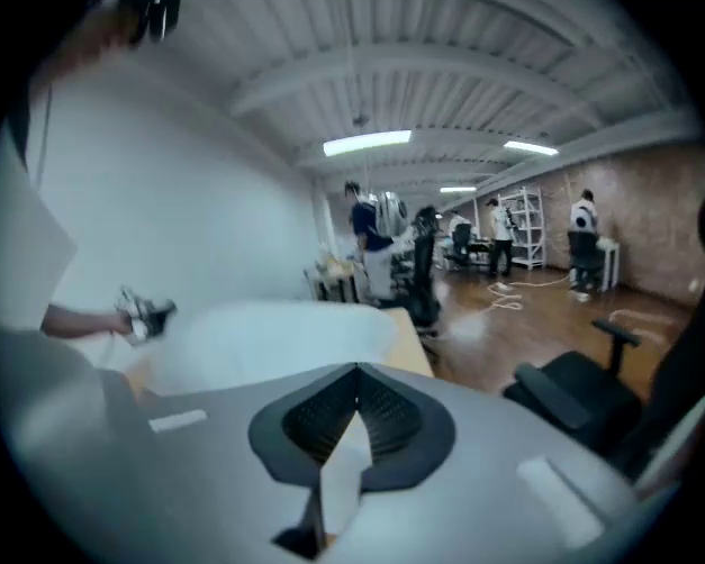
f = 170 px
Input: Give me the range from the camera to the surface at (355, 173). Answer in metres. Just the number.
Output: 3.98
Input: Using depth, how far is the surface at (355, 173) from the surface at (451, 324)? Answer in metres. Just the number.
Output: 4.15
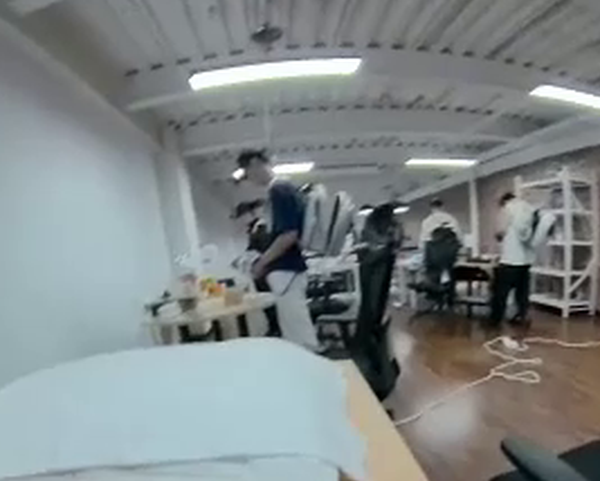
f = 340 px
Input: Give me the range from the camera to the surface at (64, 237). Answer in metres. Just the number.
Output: 2.01
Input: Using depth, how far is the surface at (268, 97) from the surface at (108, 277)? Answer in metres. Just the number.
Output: 2.87
